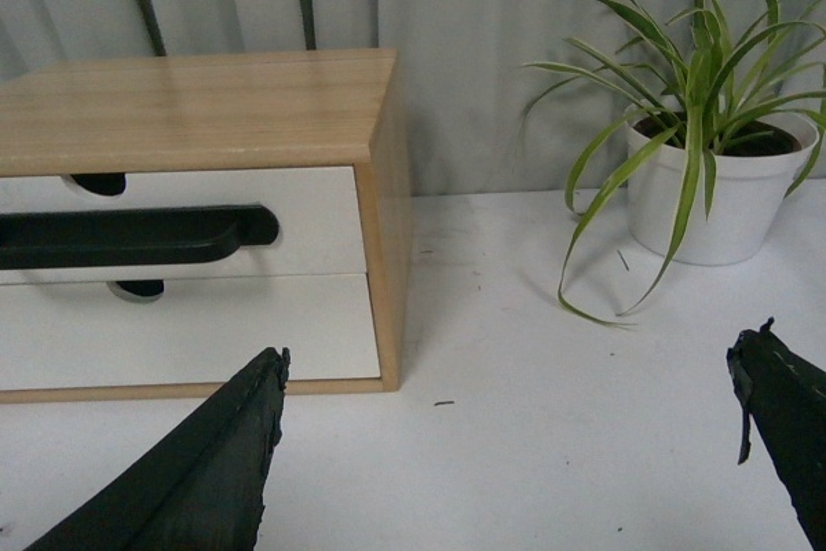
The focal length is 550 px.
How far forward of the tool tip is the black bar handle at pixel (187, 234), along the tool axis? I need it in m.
0.203
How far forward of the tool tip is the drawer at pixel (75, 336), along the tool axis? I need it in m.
0.227
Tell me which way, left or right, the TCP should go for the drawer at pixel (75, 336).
left
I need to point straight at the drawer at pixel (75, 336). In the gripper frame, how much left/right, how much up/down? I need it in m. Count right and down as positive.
[-0.277, 0.199]
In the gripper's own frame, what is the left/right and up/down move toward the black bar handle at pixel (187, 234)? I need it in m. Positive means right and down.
[-0.160, 0.098]
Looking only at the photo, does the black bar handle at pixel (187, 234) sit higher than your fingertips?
yes
